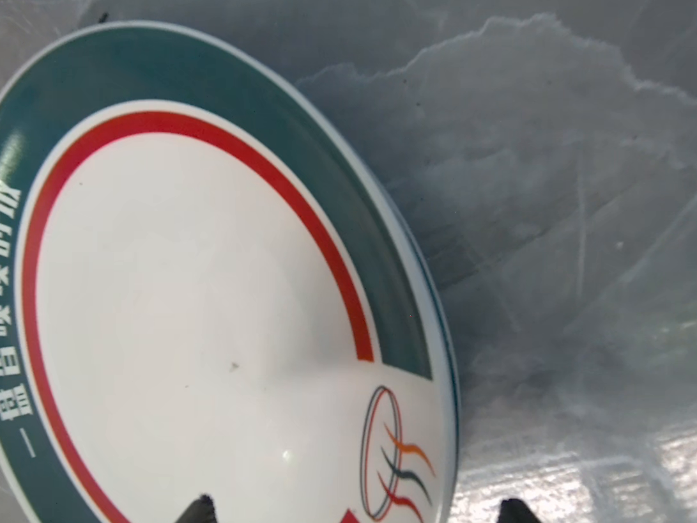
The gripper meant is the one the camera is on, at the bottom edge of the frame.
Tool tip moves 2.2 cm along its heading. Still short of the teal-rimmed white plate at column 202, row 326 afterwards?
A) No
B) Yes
B

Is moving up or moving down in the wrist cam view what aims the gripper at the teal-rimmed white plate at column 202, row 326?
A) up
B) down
A

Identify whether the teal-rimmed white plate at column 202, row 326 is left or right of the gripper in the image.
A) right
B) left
B

